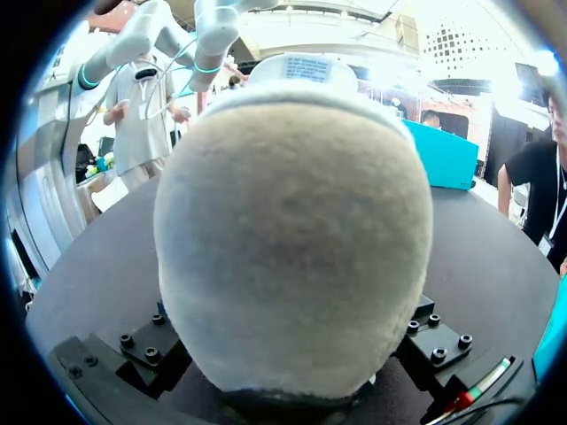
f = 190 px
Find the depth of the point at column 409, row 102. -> Seen from the camera, the point at column 409, row 102 lies at a depth of 421.4 cm.
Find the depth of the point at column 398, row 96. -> Seen from the camera, the point at column 398, row 96 lies at a depth of 422.4 cm.
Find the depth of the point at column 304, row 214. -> Seen from the camera, the point at column 304, row 214 lies at a depth of 3.7 cm.
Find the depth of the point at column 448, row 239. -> Seen from the camera, the point at column 448, row 239 lies at a depth of 18.4 cm.
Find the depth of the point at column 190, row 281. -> Seen from the camera, the point at column 190, row 281 lies at a depth of 3.9 cm.
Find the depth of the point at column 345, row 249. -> Seen from the camera, the point at column 345, row 249 lies at a depth of 3.7 cm.
